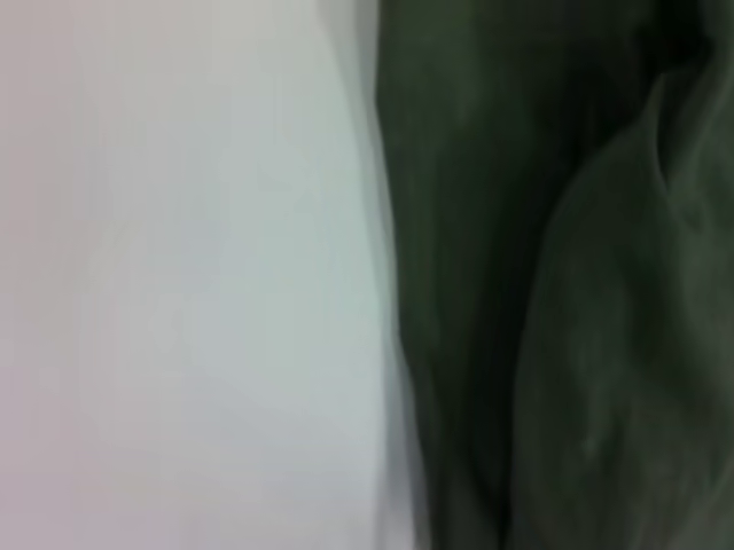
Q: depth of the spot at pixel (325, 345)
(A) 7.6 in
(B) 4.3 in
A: A
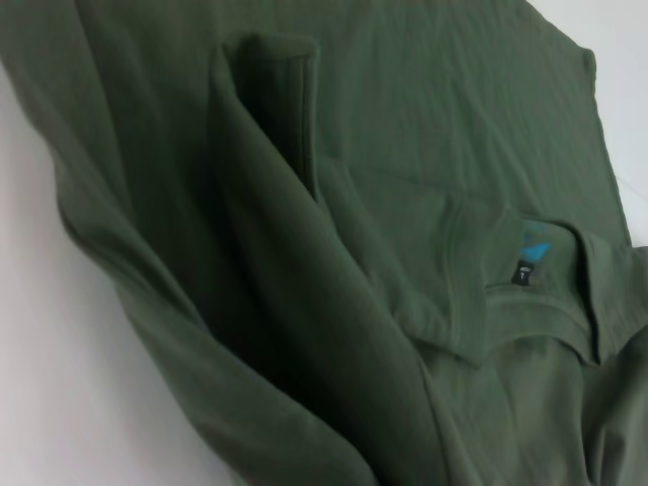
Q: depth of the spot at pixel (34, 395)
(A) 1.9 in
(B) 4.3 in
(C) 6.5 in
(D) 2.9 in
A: C
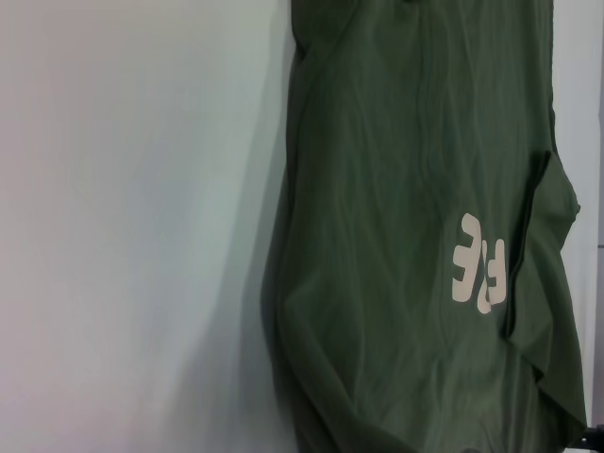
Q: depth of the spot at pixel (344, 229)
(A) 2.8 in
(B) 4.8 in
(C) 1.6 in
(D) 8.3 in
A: D
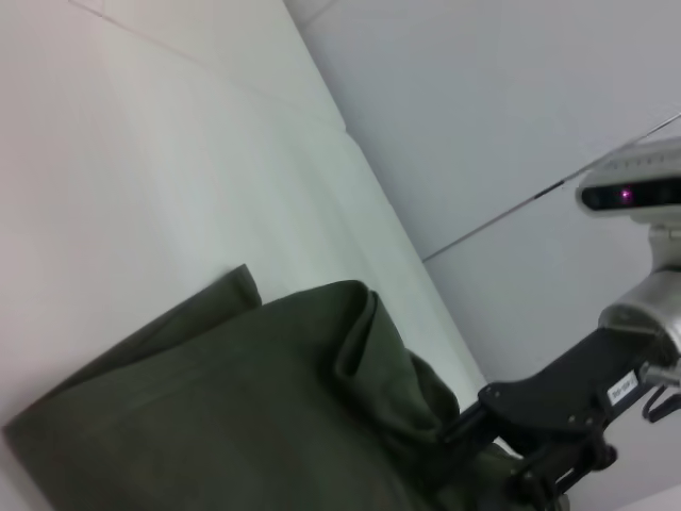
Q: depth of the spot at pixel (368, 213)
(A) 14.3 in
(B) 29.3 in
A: B
